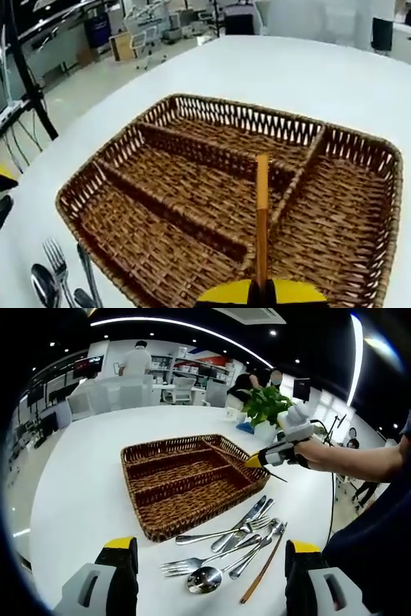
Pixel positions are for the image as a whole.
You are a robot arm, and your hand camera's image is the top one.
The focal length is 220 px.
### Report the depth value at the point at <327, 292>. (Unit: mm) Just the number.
134

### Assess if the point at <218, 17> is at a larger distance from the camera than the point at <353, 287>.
yes

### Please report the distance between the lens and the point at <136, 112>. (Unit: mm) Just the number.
480

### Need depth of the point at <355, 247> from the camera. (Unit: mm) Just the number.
155

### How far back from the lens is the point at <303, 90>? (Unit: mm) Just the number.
403

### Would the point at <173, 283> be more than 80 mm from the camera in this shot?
yes

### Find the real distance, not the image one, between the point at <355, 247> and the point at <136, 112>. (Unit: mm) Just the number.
471

